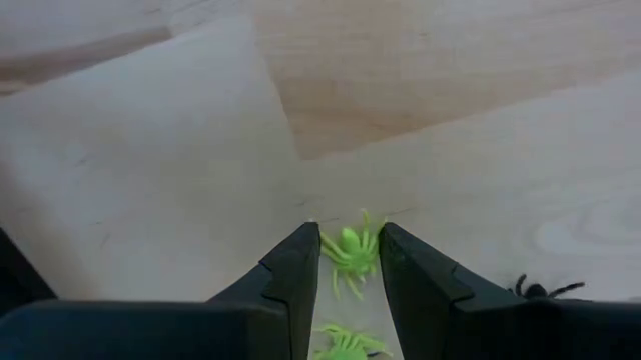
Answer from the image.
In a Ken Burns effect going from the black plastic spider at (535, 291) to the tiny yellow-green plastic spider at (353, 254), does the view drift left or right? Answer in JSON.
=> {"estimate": "left"}
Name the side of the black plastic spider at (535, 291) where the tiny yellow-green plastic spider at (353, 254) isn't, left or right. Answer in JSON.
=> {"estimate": "right"}
